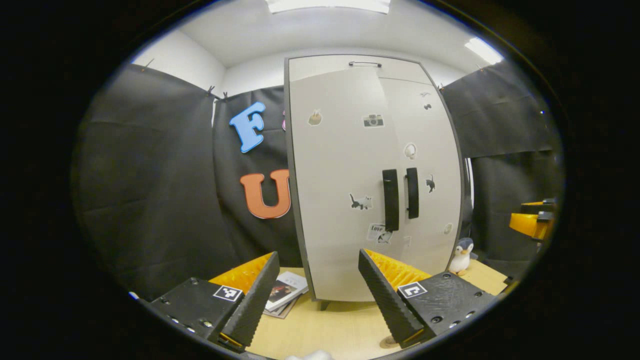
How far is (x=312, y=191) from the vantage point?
0.373 m

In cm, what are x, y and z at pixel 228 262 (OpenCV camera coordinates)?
(-54.8, 55.2, 73.6)

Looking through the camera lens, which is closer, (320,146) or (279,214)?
(320,146)

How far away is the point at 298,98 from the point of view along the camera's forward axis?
373 millimetres

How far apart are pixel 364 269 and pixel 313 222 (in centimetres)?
26.0

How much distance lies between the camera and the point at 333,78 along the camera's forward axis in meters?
0.363

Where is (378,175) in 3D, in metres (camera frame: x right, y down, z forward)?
(0.135, -0.018, 0.348)

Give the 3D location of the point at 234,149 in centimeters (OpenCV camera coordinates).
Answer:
(-53.4, -23.1, 88.2)

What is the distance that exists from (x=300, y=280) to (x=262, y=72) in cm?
186.9

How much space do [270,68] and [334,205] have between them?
5.352 ft

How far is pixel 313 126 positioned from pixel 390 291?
383mm

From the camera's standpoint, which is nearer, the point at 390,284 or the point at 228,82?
the point at 390,284

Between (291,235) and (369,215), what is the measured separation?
2.288 feet

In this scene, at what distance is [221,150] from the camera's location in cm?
84.7

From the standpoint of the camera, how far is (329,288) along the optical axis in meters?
0.380

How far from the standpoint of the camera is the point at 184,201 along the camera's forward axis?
569 millimetres

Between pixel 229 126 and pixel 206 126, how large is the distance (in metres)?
0.166

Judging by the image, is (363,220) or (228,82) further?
(228,82)

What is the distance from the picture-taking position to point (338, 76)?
14.18 inches

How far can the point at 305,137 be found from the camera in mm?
372

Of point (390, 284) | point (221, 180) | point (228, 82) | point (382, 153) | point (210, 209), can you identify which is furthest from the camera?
point (228, 82)

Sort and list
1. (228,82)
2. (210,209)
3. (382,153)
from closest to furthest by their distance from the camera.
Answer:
(382,153) < (210,209) < (228,82)

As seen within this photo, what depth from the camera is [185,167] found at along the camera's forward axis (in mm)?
595
